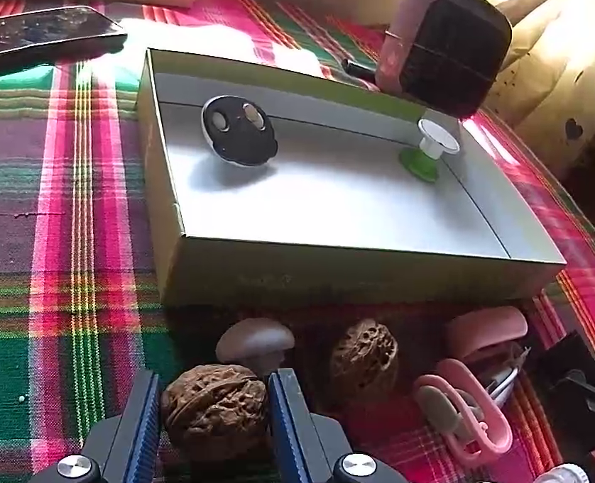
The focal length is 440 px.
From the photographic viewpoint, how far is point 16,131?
0.18 metres

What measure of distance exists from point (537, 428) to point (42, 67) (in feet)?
1.16

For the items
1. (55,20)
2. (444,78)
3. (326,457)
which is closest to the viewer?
(326,457)

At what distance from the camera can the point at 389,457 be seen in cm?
14.6

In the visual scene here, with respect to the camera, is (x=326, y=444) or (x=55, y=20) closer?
(x=326, y=444)

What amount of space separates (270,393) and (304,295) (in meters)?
0.06

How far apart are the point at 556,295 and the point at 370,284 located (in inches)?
7.90

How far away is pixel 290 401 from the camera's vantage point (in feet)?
0.33

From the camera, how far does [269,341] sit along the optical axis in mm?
133

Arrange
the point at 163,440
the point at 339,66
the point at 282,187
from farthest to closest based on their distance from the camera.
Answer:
1. the point at 339,66
2. the point at 282,187
3. the point at 163,440

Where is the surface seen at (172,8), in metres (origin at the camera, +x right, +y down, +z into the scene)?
(-0.113, -0.235, 0.381)

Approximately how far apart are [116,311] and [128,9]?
32.2 cm

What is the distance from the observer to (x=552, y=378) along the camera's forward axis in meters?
0.20

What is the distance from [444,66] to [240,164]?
254mm

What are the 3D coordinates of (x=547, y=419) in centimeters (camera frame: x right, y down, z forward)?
(14.0, 9.1, 19.6)

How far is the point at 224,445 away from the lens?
10.5 centimetres

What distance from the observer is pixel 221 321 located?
6.19 inches

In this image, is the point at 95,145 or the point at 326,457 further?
the point at 95,145

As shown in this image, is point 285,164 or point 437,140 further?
point 437,140

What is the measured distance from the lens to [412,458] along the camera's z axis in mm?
149

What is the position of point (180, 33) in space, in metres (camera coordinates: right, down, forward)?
(-0.091, -0.177, 0.330)

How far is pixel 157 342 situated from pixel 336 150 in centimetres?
18.0

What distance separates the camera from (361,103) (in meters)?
0.29
